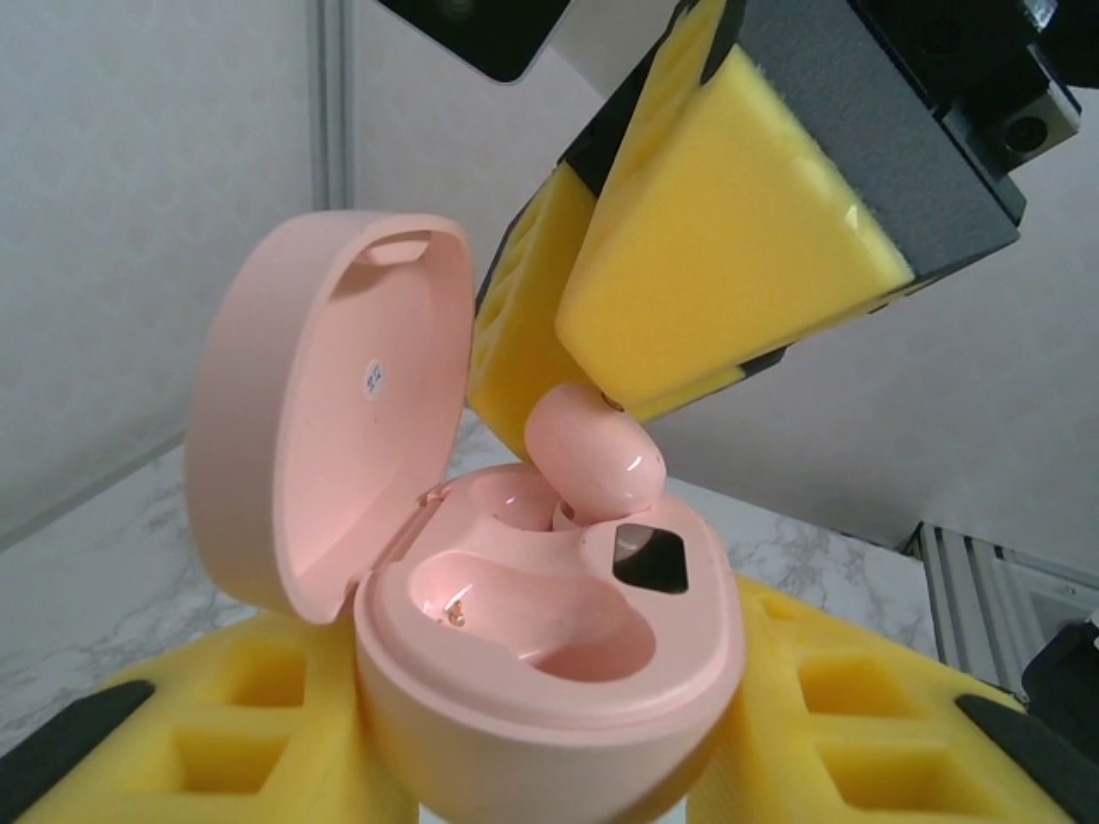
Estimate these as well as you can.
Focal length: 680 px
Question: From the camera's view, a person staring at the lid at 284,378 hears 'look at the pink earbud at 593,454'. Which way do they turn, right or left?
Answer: Right

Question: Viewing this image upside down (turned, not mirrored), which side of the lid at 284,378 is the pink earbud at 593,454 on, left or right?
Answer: Left

